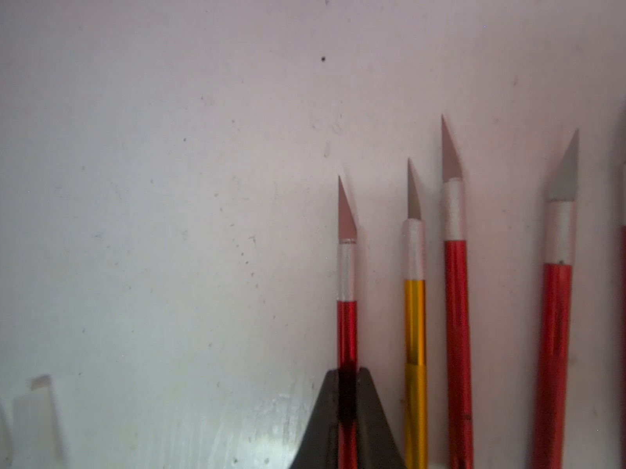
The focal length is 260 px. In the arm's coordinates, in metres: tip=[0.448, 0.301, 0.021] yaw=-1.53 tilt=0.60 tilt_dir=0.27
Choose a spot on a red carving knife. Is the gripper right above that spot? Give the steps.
Red carving knife: pixel (348, 284)
Going straight down, the gripper lands at: (352, 383)
Error right in the image: about -0.002 m
Error up in the image: about 0.033 m
Image right, in the arm's axes = (cos(yaw), sin(yaw)) = (cos(-1.53), sin(-1.53)) = (0.041, -0.999)
Image up, in the arm's axes = (-sin(yaw), cos(yaw)) = (0.999, 0.041)
Move = error right * image right + error up * image up = -0.002 * (0.041, -0.999) + 0.033 * (0.999, 0.041) = (0.033, 0.003) m
New position = tip + move = (0.448, 0.301) + (0.033, 0.003) = (0.481, 0.304) m
Distance to move = sqrt(0.033^2 + 0.003^2) = 0.033 m
Lined up (within 0.02 m)? 0.033 >= 0.02, so no
